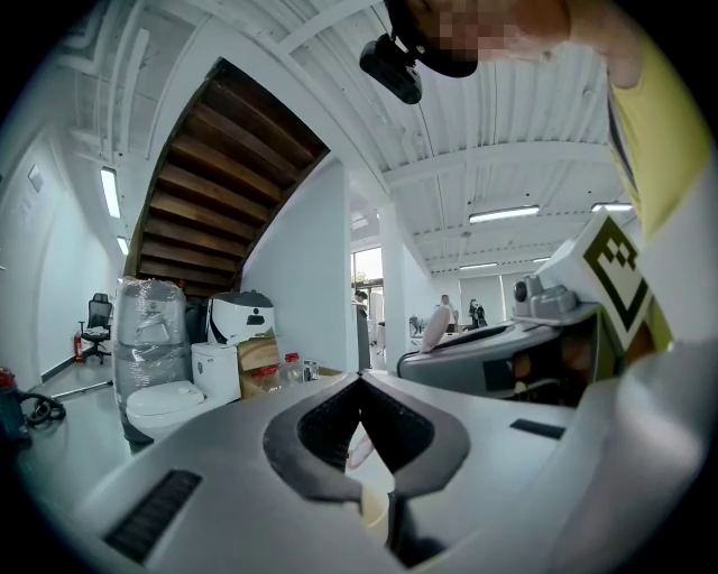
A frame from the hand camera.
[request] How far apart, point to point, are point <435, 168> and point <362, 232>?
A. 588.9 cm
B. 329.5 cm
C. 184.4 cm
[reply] B
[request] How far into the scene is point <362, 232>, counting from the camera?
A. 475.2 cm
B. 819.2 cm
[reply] A
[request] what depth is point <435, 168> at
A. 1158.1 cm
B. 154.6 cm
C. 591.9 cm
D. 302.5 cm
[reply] B
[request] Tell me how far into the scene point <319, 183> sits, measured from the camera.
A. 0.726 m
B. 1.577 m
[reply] B
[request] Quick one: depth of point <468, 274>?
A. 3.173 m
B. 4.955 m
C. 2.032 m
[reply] B
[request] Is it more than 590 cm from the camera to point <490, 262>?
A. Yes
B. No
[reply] B
